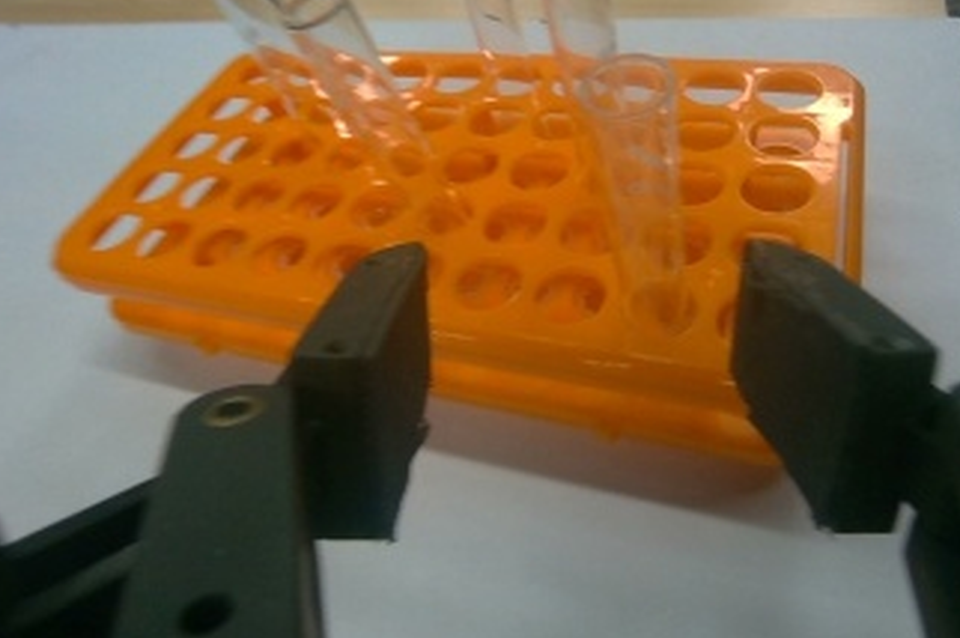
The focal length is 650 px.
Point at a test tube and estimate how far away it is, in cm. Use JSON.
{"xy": [591, 22], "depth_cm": 14.2}
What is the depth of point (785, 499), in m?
0.168
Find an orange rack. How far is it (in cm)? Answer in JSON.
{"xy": [228, 231], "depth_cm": 20.4}
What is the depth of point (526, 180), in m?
0.200
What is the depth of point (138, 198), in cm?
22.7
